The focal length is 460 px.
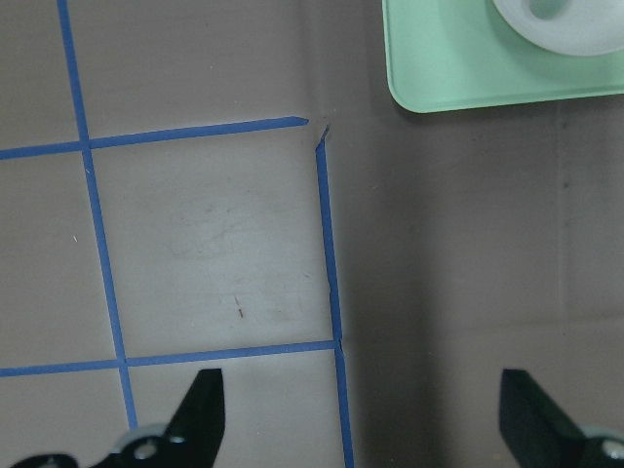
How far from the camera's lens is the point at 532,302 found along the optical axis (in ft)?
1.59

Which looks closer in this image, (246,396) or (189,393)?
(189,393)

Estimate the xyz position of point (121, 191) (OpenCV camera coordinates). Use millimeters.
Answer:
(-205, -43, 471)

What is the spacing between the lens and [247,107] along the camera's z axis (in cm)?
45.4

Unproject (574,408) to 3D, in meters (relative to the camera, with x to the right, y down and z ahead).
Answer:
(0.283, 0.195, 0.505)

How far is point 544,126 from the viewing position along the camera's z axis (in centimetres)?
45.3

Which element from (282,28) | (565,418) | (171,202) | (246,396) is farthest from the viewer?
(246,396)

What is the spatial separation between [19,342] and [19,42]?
0.32 m

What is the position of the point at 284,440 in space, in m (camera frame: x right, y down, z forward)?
(-0.041, 0.236, 0.519)

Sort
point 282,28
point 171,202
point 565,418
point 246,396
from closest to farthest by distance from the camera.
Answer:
point 565,418
point 282,28
point 171,202
point 246,396

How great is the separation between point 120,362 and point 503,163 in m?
0.46

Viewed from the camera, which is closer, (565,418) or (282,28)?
(565,418)

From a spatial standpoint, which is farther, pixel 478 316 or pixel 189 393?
pixel 478 316

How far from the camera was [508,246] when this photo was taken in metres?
0.47

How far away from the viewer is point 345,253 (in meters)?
0.48

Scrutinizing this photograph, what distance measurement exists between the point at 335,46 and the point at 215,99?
129 mm

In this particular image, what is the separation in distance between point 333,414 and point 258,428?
0.285ft

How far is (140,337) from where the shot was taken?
0.50m

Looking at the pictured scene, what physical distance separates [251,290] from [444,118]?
266 mm

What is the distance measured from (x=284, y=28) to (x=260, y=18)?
24mm

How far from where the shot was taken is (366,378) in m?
0.50

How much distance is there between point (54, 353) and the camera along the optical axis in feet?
1.66

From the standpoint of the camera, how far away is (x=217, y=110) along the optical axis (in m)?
0.46
